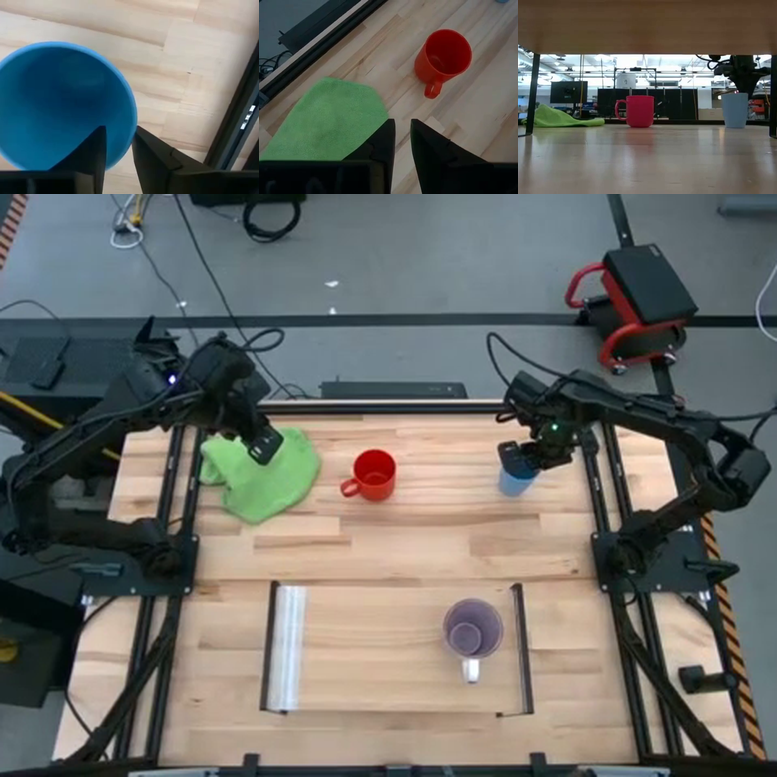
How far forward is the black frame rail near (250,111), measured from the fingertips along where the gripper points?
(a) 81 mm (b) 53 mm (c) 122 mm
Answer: a
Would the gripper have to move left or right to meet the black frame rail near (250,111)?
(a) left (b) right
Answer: b
